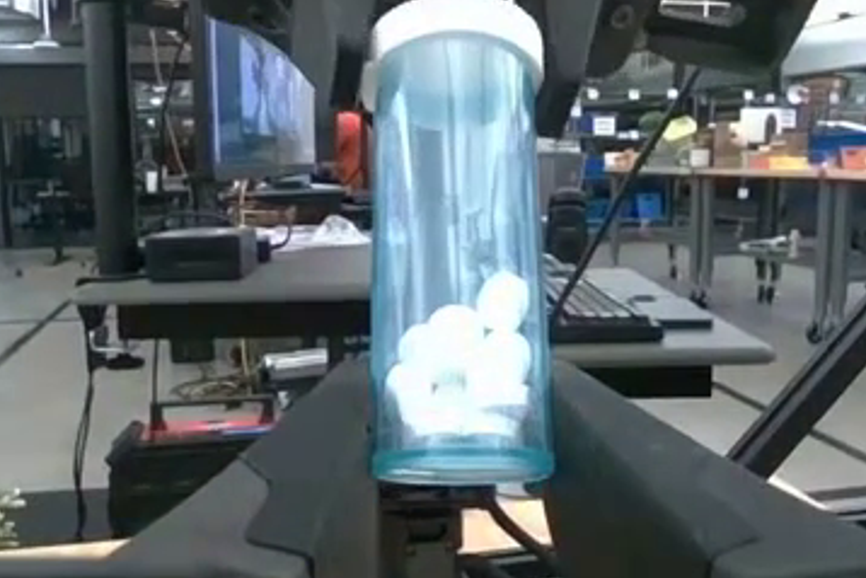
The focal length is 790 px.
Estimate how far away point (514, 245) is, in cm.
10.1
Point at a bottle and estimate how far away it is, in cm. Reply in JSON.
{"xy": [460, 313], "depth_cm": 9.7}
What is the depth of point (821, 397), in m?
0.480
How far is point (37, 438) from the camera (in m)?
2.974
